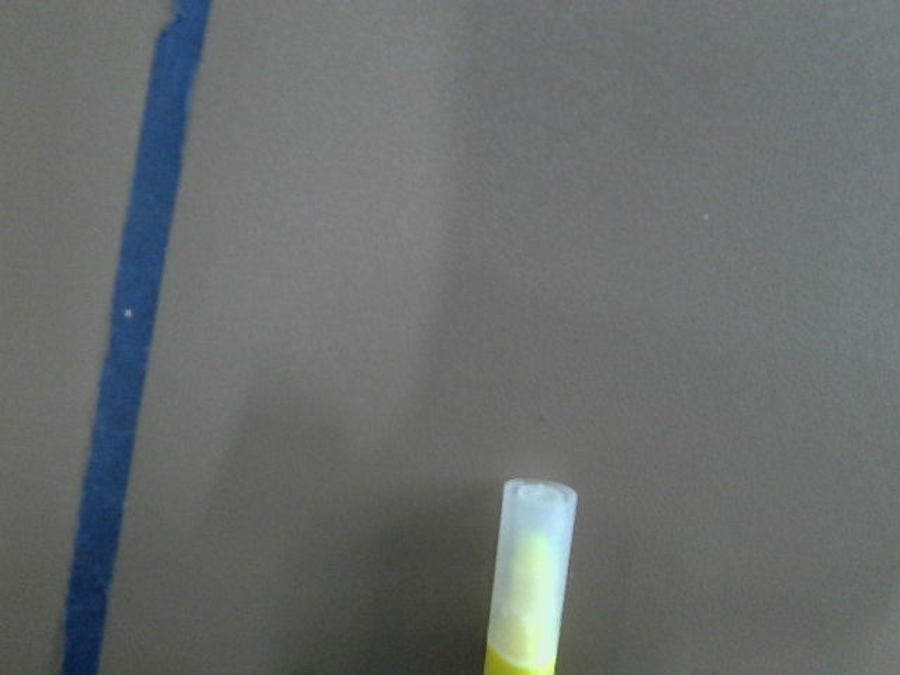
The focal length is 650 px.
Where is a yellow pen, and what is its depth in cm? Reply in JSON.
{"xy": [539, 506], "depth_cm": 13.8}
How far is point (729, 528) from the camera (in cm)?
14.7
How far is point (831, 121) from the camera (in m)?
0.14
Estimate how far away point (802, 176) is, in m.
0.14
